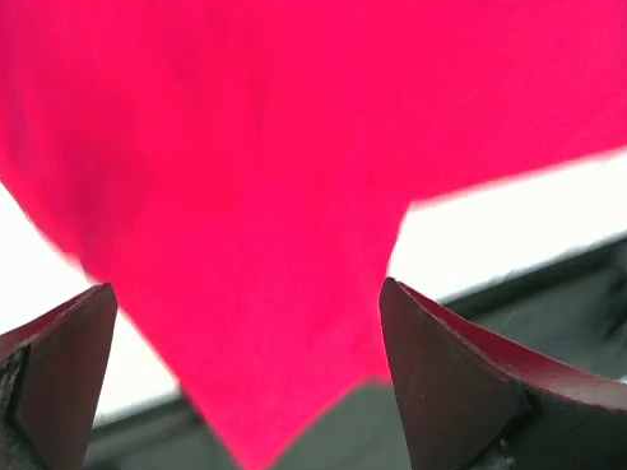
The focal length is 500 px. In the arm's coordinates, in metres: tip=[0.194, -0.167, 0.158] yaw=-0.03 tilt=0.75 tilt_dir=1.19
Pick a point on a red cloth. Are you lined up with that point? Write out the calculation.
Red cloth: at (219, 110)
Going straight down, the gripper lands at: (172, 223)
Offset right in the picture: about 0.027 m
Offset up in the picture: about 0.062 m
Picture right, in the arm's axes = (cos(yaw), sin(yaw)) = (cos(-0.03), sin(-0.03)) = (1.000, -0.030)
Picture up, in the arm's axes = (-sin(yaw), cos(yaw)) = (0.030, 1.000)
Move = offset right * picture right + offset up * picture up = 0.027 * (1.000, -0.030) + 0.062 * (0.030, 1.000) = (0.029, 0.061) m
Goal = tip + move = (0.194, -0.167) + (0.029, 0.061) = (0.223, -0.106) m
Distance to move = sqrt(0.029^2 + 0.061^2) = 0.068 m
Lined up (within 0.02 m)? 0.068 >= 0.02, so no
